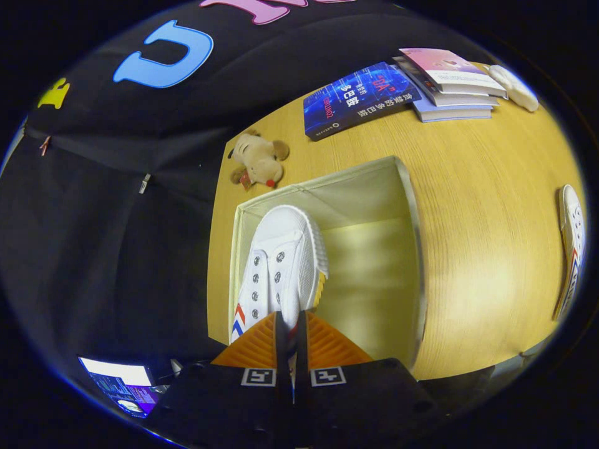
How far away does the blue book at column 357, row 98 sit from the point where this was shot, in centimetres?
32.0 centimetres
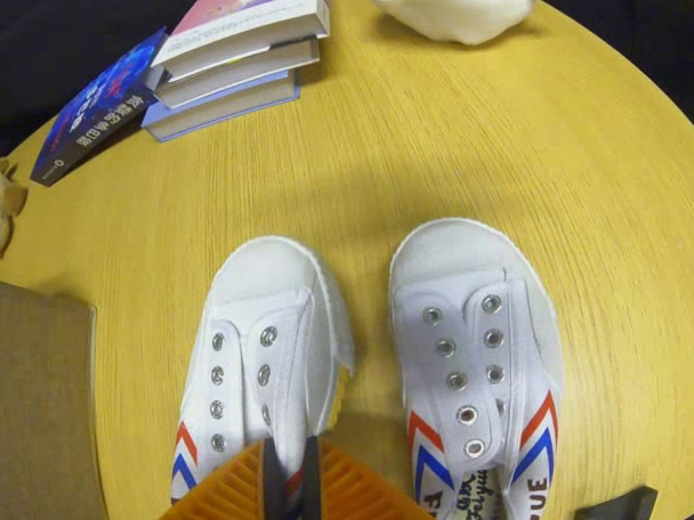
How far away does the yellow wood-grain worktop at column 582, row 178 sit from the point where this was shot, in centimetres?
21.5 centimetres
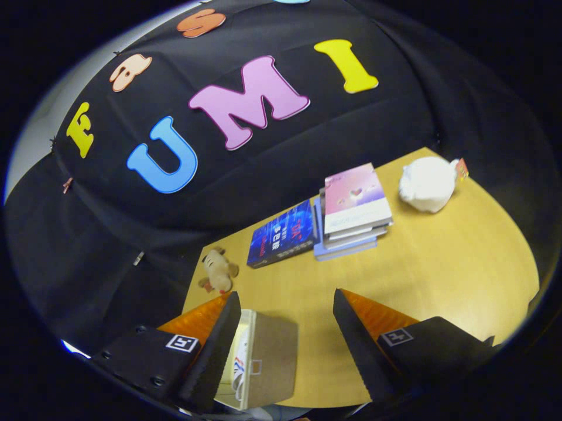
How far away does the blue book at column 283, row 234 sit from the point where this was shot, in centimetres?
56.8 centimetres
